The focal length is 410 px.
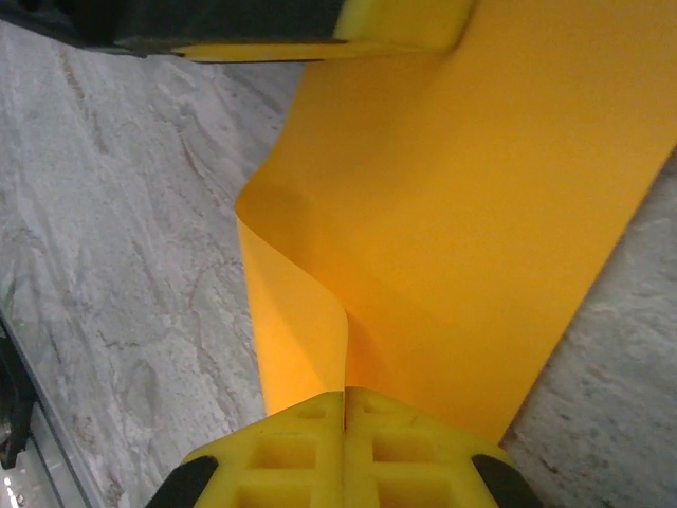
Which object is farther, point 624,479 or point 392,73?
point 392,73

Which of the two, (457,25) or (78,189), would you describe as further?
(78,189)

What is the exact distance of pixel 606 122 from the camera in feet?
0.240

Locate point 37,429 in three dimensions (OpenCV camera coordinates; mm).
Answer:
(-212, 123, 287)

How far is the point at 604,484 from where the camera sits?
0.075 metres

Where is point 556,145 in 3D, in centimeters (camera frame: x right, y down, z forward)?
(4.1, -2.1, 7.8)

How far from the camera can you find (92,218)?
0.232m

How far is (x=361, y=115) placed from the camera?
0.109 meters

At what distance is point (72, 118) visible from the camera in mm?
257

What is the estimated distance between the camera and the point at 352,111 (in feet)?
0.364

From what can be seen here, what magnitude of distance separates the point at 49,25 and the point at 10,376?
337 mm

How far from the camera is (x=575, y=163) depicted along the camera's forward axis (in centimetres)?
7.6

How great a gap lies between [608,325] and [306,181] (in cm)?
8.3

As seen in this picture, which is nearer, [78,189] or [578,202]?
[578,202]

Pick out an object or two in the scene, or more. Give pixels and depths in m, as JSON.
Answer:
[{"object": "sheet", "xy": [465, 201], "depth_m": 0.090}]

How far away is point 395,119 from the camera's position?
102mm

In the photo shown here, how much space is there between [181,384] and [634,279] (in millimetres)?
158

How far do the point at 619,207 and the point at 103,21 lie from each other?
0.094m
